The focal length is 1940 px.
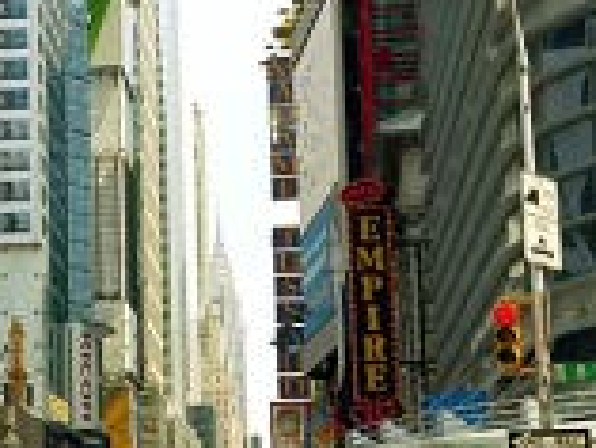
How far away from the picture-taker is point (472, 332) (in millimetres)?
64259

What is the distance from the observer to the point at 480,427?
39397mm

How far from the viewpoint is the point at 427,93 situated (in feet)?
256

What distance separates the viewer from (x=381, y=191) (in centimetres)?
8014

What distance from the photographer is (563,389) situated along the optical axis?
150 feet

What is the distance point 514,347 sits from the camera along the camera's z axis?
22.0 m
